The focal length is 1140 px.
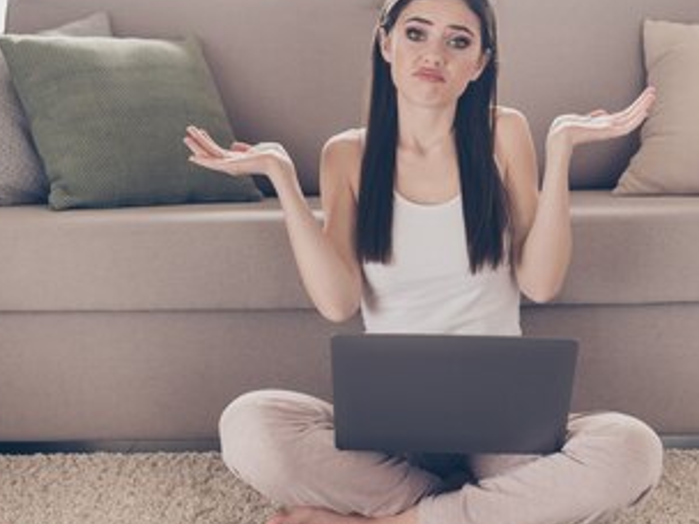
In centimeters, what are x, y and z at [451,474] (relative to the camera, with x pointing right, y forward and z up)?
(16, 182, -34)

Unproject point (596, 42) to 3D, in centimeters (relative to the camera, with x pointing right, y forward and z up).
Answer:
(56, 257, 49)

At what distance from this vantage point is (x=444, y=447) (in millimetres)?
1534

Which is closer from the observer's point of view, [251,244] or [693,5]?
[251,244]

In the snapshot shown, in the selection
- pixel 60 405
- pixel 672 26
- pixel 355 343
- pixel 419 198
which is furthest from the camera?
pixel 672 26

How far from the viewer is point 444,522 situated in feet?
5.31

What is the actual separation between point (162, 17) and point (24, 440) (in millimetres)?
1032

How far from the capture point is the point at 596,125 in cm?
162

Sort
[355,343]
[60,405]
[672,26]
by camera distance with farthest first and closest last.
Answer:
[672,26]
[60,405]
[355,343]

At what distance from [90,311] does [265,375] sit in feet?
1.10

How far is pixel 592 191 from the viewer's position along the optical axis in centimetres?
245

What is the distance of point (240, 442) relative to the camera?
166 centimetres

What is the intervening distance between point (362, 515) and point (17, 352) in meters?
0.78

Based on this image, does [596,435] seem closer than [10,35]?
Yes

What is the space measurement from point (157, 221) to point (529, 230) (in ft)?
2.25

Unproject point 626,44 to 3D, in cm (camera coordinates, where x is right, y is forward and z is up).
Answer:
(62, 257, 49)

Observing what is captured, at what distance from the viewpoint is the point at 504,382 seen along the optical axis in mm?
1473

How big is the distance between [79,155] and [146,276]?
1.09ft

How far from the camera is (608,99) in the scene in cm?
256

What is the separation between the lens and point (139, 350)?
2.09 meters

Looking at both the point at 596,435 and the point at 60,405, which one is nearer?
the point at 596,435

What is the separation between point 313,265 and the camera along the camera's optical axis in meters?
1.72

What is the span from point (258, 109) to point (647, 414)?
3.59 ft
